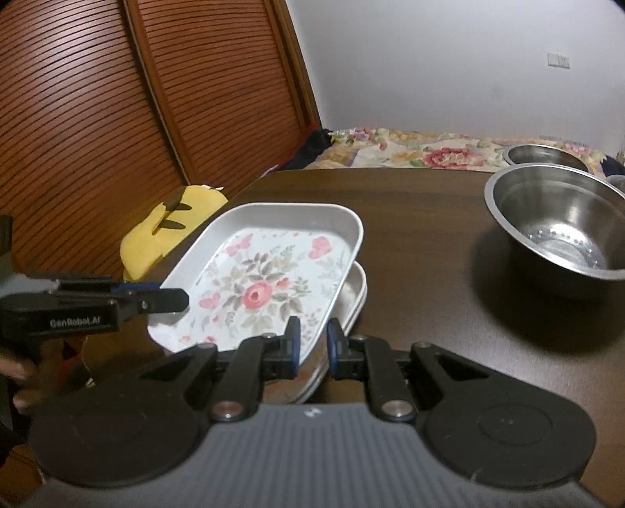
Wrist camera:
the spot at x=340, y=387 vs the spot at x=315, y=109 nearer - the spot at x=340, y=387
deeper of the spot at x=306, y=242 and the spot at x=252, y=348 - the spot at x=306, y=242
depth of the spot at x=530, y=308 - 175mm
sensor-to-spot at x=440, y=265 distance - 241mm
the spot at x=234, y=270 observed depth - 207mm
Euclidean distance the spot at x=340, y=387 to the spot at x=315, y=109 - 2448mm
